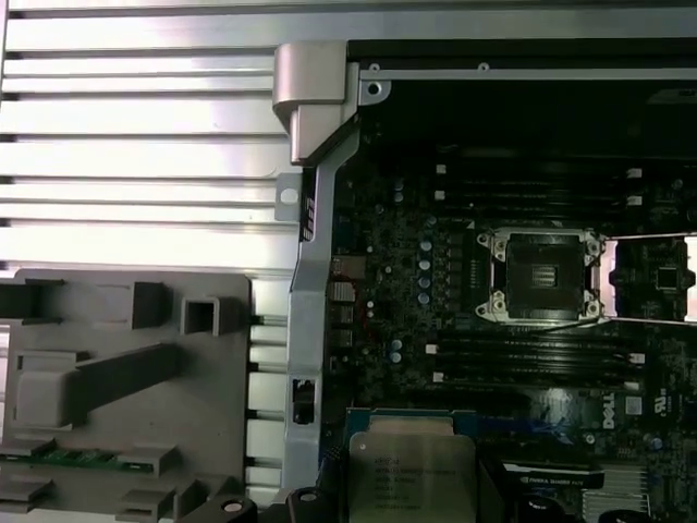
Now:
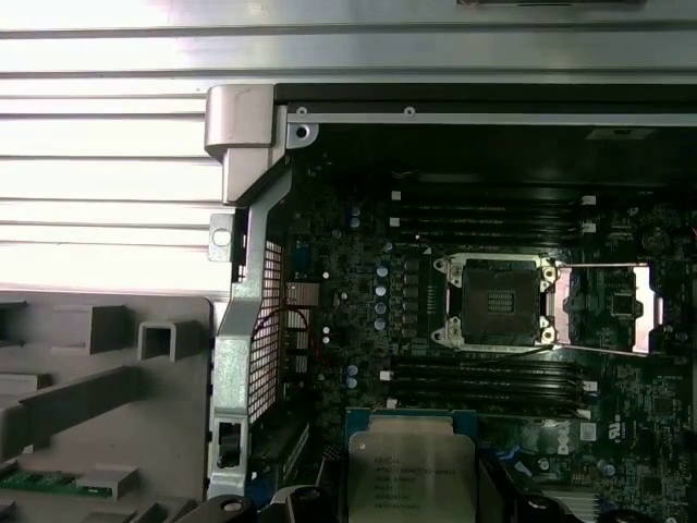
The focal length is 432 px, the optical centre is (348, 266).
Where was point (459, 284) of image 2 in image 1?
[502, 259]
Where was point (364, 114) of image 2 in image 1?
[437, 71]
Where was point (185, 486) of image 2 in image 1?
[225, 464]
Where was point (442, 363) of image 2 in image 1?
[486, 337]
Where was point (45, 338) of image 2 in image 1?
[83, 315]
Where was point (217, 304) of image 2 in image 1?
[255, 281]
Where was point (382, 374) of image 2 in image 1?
[428, 347]
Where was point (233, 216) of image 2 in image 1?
[301, 175]
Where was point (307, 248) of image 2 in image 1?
[349, 224]
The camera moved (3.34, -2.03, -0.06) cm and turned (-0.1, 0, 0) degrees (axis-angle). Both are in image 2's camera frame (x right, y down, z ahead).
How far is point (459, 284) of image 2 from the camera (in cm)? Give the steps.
In image 1: (502, 259)
Lens distortion: small
With the camera's turn undone = (502, 259) rotated by (0.1, 0, 0) degrees = (502, 258)
Parallax in x = 502 - 459 = 43 px
Pixels from centre = 502 - 348 = 154 px
Depth = (focal length * move right - pixels from centre * move ahead) / parallax = (432 * 3.34 - 154 * (-0.06)) / 43 = (1442.88 - (-9.24)) / 43 = 1452.12 / 43 = 33.8 cm
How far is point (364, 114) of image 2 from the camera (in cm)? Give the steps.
In image 1: (437, 71)
Lens distortion: small
With the camera's turn undone = (437, 71) rotated by (0.1, 0, 0) degrees = (437, 70)
Parallax in x = 437 - 364 = 73 px
Pixels from centre = 437 - 348 = 89 px
Depth = (focal length * move right - pixels from centre * move ahead) / parallax = (432 * 3.34 - 89 * (-0.06)) / 73 = (1442.88 - (-5.34)) / 73 = 1448.22 / 73 = 19.8 cm
